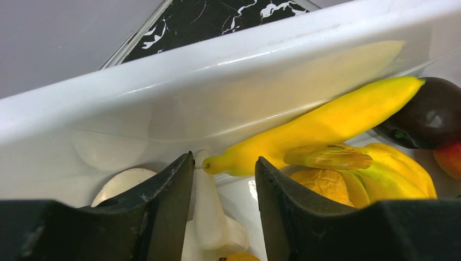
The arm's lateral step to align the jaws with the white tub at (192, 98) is 0.013 metres to the left.
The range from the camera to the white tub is 0.108 metres.
